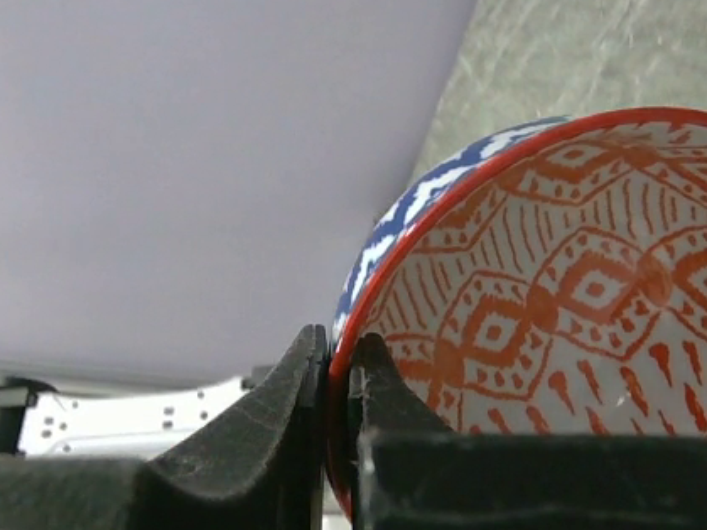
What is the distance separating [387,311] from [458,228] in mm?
26

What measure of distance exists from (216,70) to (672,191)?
0.555 meters

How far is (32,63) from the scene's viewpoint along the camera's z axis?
0.613 meters

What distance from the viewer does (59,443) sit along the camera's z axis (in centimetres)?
51.5

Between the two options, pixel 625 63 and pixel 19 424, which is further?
pixel 19 424

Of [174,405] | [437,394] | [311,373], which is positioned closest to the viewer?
[311,373]

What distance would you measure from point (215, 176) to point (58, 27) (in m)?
0.200

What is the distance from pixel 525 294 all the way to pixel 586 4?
1.148 feet

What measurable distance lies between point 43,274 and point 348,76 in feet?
1.308

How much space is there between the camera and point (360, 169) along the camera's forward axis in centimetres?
72.5

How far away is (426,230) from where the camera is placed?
0.397 feet

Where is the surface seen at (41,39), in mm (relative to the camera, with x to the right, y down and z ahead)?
(-283, -204, 603)

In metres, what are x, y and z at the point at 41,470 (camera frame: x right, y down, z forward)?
(-0.016, 0.010, 0.034)

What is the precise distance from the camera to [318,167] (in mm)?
716

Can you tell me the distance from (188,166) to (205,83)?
0.297 ft

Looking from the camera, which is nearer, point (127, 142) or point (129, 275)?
point (127, 142)

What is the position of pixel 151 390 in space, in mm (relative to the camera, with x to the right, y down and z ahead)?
(-256, 159, 848)

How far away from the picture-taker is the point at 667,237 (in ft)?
0.543

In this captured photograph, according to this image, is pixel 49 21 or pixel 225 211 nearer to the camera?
pixel 49 21

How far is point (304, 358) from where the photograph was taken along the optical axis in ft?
0.390

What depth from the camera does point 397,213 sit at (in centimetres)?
13.7

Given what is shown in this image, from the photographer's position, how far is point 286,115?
0.679 metres

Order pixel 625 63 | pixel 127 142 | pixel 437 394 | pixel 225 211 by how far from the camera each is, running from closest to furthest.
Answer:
pixel 437 394 < pixel 625 63 < pixel 127 142 < pixel 225 211
